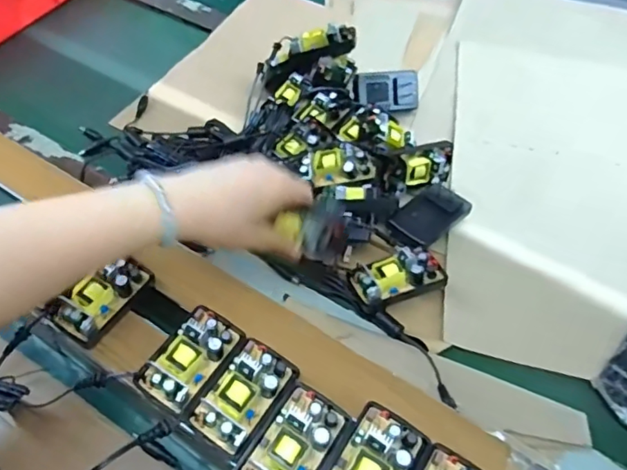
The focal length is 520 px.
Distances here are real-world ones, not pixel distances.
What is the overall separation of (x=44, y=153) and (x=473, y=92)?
0.54 metres

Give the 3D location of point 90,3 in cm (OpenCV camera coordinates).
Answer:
(-35.9, -37.3, 78.9)

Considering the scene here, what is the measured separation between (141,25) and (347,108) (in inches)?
15.51

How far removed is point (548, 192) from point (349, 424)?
1.261ft

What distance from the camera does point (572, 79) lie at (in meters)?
0.74

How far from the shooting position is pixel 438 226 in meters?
0.55

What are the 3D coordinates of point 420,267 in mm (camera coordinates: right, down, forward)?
(93, 30, 488)

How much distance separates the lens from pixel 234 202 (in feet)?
1.22

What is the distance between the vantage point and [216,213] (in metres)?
0.37

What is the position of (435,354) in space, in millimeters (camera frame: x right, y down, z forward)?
(103, 105, 472)

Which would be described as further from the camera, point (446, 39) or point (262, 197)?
point (446, 39)

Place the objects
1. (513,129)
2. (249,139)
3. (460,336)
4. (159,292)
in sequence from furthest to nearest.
1. (513,129)
2. (249,139)
3. (460,336)
4. (159,292)

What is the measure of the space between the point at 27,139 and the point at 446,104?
51.7cm

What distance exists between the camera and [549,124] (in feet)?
2.22

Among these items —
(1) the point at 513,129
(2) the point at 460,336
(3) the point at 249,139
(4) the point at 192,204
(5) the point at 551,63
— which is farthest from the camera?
(5) the point at 551,63

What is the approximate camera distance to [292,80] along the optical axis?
0.65 metres

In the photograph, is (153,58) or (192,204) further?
(153,58)

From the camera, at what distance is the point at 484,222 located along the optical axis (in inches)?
23.26

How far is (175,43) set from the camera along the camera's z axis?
0.78 metres

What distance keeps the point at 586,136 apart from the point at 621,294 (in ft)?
0.72

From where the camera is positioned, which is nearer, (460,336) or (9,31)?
(460,336)

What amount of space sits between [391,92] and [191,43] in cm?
33.7

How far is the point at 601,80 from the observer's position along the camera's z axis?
2.449 feet
